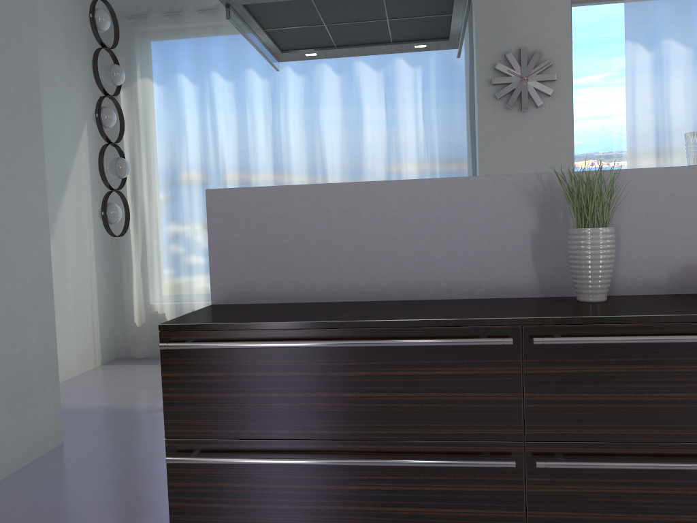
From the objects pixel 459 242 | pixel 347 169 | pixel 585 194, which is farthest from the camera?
pixel 347 169

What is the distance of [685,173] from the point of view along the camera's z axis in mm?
2098

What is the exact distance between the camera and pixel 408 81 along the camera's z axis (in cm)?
508

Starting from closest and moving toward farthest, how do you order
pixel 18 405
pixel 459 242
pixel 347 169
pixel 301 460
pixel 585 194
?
pixel 301 460 → pixel 585 194 → pixel 459 242 → pixel 18 405 → pixel 347 169

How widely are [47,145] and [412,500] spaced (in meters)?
4.18

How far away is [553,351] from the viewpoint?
68.1 inches

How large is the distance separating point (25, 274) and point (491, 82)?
3680 mm

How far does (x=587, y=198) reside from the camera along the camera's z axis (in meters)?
2.07

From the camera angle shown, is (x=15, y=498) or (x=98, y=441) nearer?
(x=15, y=498)

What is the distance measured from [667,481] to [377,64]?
412 centimetres

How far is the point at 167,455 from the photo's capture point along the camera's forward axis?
6.23ft

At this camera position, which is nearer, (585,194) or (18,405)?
(585,194)

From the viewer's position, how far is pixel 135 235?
5.44m

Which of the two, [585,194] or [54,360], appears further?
[54,360]

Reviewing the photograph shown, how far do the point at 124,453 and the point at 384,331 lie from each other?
6.65 feet

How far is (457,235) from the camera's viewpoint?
2.21m

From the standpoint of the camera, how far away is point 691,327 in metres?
1.68

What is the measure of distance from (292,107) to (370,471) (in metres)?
3.98

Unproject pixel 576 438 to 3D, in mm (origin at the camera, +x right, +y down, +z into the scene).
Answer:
(656, 510, 1735)

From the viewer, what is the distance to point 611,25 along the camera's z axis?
5047 millimetres

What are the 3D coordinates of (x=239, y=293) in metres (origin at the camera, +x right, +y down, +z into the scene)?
(-0.42, 0.12, 2.33)

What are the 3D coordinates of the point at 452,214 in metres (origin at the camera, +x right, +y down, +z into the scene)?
(0.38, -0.17, 2.21)

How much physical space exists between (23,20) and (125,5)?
8.39 ft
